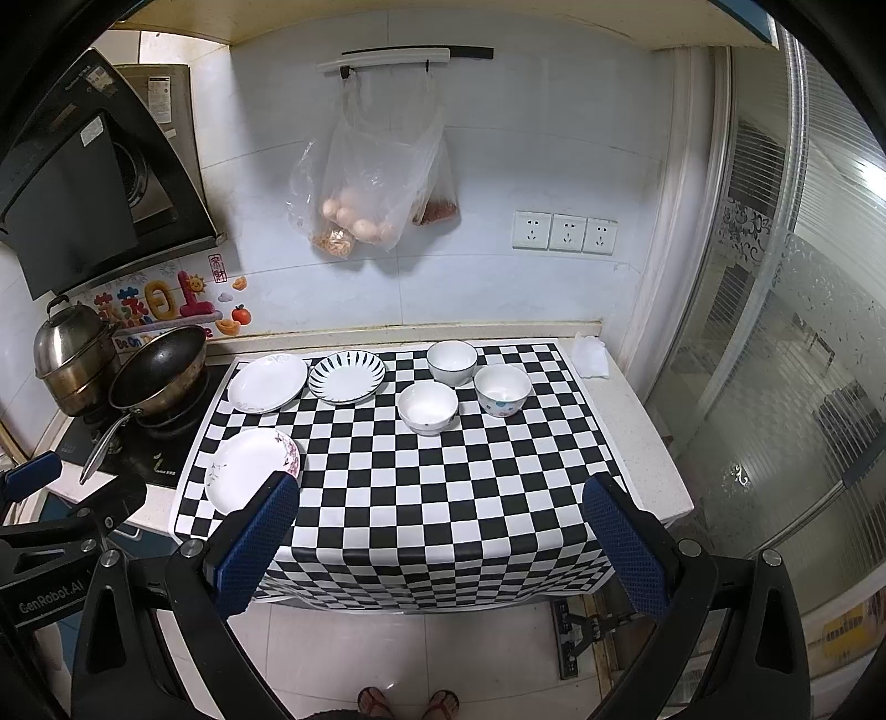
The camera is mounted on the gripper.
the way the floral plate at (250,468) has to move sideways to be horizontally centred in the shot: right.
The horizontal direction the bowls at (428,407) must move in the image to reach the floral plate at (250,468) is left.
